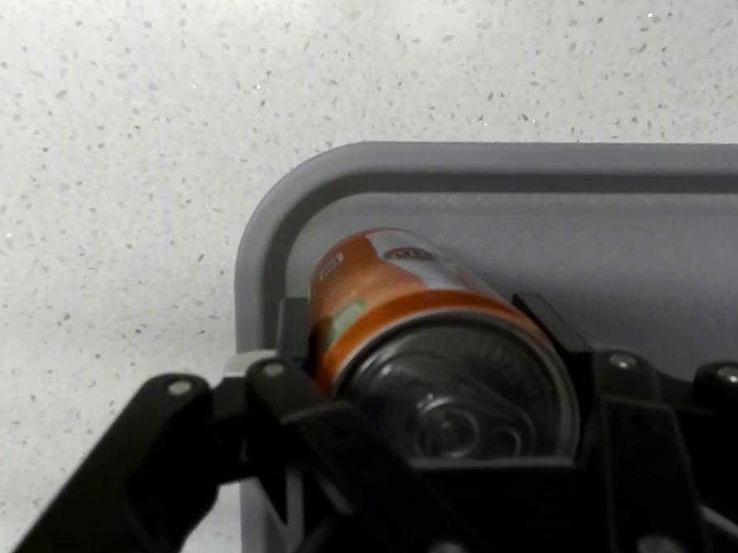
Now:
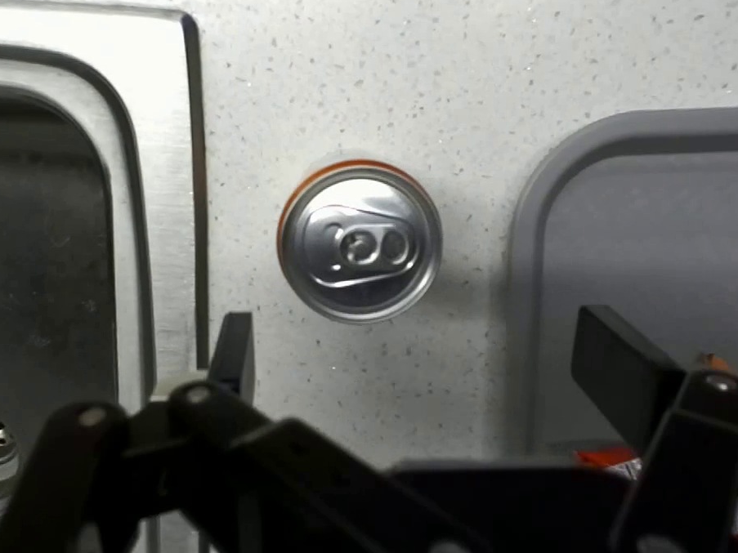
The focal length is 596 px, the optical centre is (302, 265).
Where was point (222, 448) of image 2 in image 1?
on the gripper
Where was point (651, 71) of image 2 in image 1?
[398, 97]
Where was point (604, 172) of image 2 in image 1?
[349, 210]
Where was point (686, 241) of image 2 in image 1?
hidden
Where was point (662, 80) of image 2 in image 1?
[411, 108]
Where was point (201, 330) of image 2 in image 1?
out of view
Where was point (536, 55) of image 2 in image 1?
[267, 71]
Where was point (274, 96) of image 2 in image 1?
out of view
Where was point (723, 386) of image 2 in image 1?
on the gripper
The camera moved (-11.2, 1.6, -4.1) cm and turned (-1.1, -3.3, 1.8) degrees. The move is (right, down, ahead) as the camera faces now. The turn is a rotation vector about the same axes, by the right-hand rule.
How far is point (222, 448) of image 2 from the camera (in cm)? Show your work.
Match in image 1: it moves with the camera, so can't triangulate
Depth ≈ 9.7 cm
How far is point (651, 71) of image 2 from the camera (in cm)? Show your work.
Match in image 1: (398, 97)
Lens distortion: small
Without the rotation = (398, 97) rotated by (1.1, 3.3, -1.8) degrees = (429, 79)
Shift in x = 429 − 651 = -222 px
Pixels from centre = 429 − 302 = 127 px
Depth = (focal length × move right − pixels from centre × move ahead) ÷ shift = (596 × (-11.2) − 127 × (-4.1)) ÷ (-222) = (-6675.2 − (-520.7)) ÷ (-222) = -6154.5 ÷ (-222) = 27.7 cm
